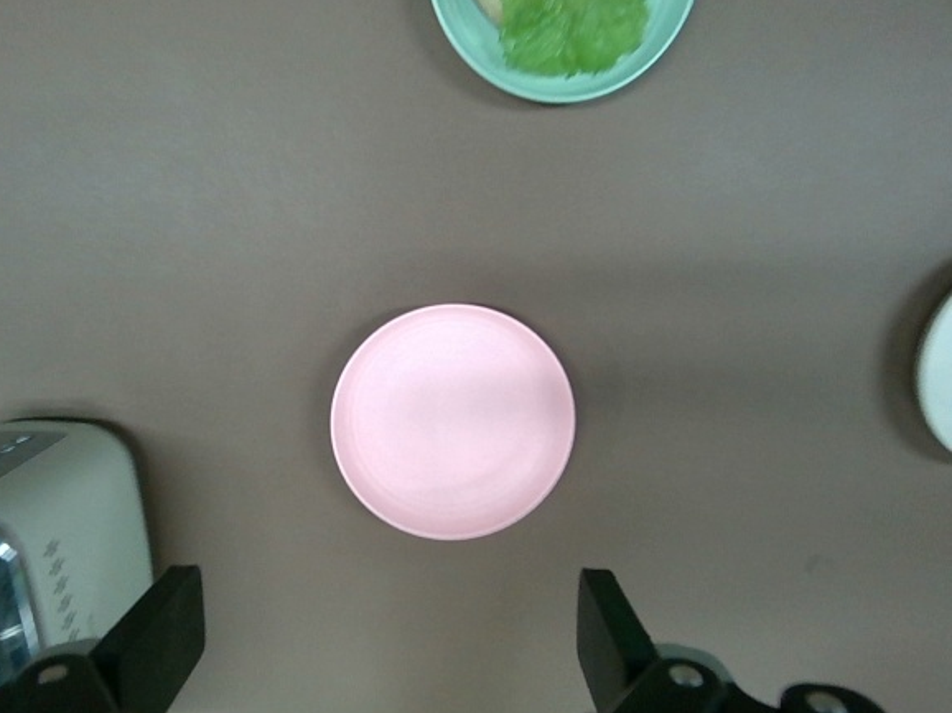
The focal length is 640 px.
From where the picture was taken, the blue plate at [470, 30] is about 46.9 cm away.
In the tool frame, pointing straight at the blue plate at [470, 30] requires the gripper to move up.
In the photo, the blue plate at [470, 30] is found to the right of the gripper.
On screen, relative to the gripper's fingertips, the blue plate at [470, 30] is higher.
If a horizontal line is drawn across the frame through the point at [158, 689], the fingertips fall above it.
